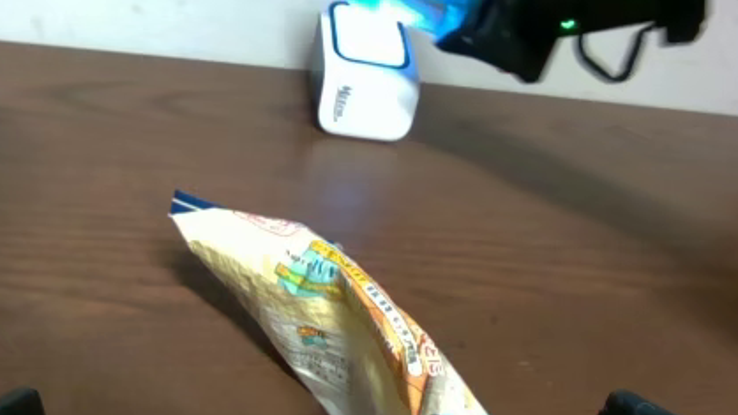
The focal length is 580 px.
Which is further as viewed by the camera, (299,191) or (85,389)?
(299,191)

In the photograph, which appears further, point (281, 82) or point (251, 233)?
point (281, 82)

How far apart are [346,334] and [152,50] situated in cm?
42.8

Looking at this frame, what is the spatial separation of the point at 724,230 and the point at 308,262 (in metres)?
0.482

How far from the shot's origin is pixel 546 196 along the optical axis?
529 mm

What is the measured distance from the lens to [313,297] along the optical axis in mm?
245

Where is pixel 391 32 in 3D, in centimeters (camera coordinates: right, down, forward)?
(1.9, -16.2, 54.0)

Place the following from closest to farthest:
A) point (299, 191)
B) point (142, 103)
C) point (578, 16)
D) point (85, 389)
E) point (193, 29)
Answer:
point (85, 389)
point (578, 16)
point (299, 191)
point (142, 103)
point (193, 29)

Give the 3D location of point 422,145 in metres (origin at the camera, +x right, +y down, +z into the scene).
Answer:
(0.049, -0.058, 0.548)

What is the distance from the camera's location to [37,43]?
1.688 ft

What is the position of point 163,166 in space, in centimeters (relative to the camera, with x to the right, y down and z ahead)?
(-15.2, -3.0, 41.0)

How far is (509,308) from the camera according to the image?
386 millimetres

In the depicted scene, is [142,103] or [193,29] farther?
[193,29]

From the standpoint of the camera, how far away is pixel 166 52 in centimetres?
56.0

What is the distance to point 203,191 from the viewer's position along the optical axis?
398mm

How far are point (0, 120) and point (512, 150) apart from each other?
1.495 ft

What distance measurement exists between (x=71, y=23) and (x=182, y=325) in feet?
1.206

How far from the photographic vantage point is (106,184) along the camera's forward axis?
375mm

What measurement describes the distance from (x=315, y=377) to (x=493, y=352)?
0.414 ft

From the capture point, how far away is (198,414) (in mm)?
259

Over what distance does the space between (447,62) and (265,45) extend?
0.709ft

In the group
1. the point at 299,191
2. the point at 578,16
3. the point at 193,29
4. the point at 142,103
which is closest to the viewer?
the point at 578,16

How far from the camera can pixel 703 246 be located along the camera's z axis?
0.531 meters
